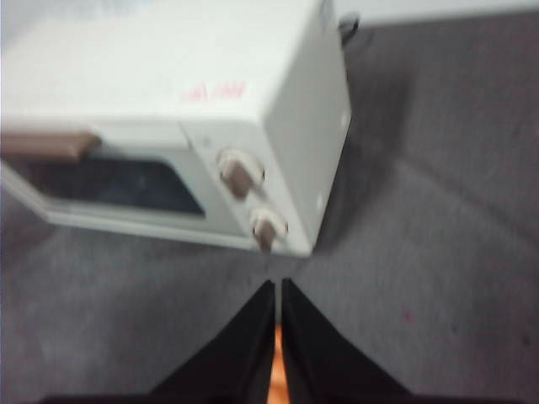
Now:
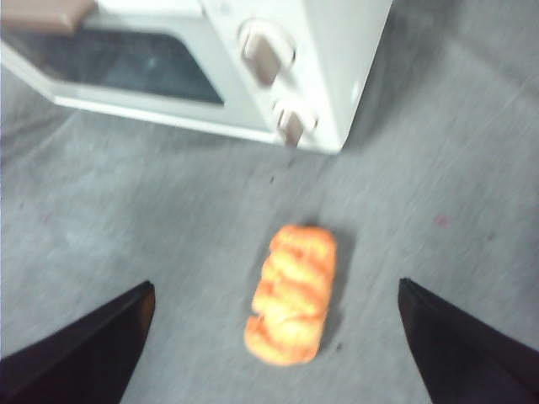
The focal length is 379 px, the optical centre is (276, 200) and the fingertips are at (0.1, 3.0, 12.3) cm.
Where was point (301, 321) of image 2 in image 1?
out of view
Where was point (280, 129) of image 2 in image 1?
[254, 234]
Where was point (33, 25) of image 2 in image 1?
[43, 157]
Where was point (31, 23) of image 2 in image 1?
[42, 156]
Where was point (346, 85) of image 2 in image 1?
[311, 197]
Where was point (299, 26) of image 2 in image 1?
[266, 153]
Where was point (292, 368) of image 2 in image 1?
out of view
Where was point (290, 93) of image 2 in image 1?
[262, 204]
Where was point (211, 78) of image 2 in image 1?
[194, 195]
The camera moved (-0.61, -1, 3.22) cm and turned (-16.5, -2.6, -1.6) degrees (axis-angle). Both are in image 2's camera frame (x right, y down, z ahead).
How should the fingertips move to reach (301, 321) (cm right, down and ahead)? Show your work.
Match in image 1: out of view, so can't triangulate
Depth by eye ≈ 28.3 cm
Right of the camera = (x − centre x) × depth / focal length = (301 − 276) × 28.3 / 379 = 1.9 cm
Down from the camera = (y − centre y) × depth / focal length = (321 − 200) × 28.3 / 379 = 9.0 cm
Offset = (right, down, depth) − fingertips = (1.9, 9.0, 28.3) − (0.1, 3.0, 12.3) = (1.8, 6.0, 16.0) cm
Between the fingers? no
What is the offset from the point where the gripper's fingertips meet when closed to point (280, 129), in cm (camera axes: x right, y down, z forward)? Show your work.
Match in image 1: (254, 234)
Lens distortion: small
Corrected for the turn = (254, 234) rotated by (16.5, 2.6, 1.6) degrees = (272, 123)
Disparity in x = 272 − 280 = -8 px, too small to triangulate
Depth by eye ≈ 28.8 cm
Right of the camera = (x − centre x) × depth / focal length = (280 − 276) × 28.8 / 379 = 0.3 cm
Down from the camera = (y − centre y) × depth / focal length = (129 − 200) × 28.8 / 379 = -5.4 cm
Offset = (right, down, depth) − fingertips = (0.3, -5.4, 28.8) − (0.1, 3.0, 12.3) = (0.2, -8.4, 16.5) cm
Between the fingers? no
